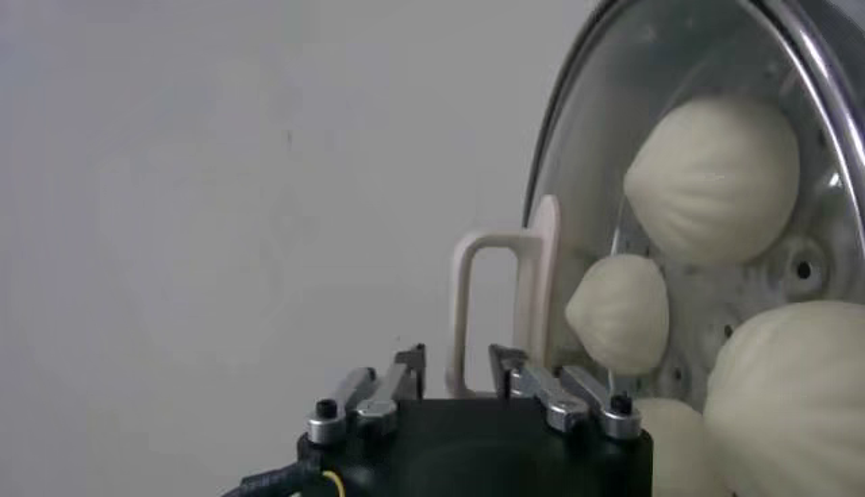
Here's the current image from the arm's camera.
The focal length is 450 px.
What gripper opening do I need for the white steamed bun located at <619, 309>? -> About 60 mm.
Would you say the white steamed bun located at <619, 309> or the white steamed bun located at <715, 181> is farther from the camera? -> The white steamed bun located at <619, 309>.
